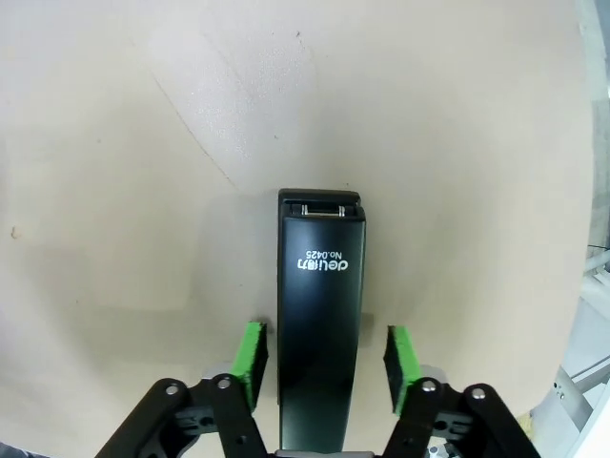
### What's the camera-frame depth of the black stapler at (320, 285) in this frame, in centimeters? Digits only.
11.5

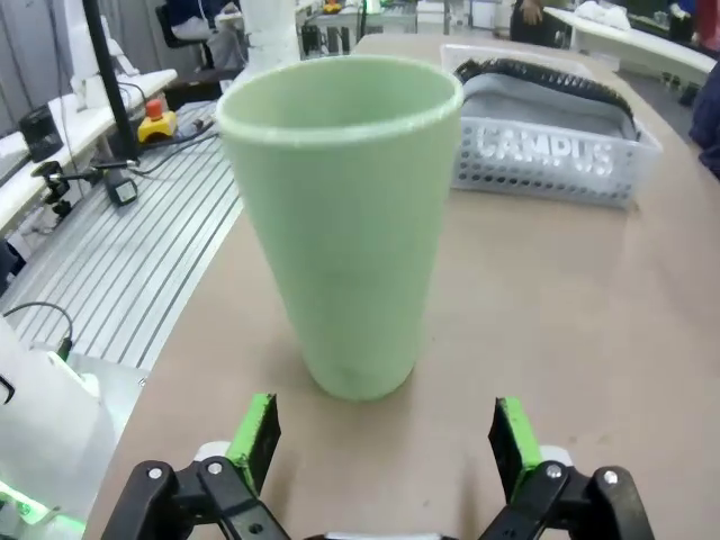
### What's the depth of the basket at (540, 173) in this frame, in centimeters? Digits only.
34.0

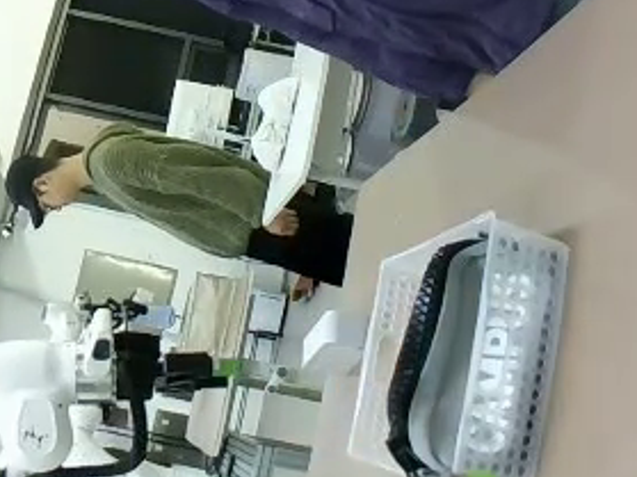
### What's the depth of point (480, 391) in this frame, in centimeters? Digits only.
61.7

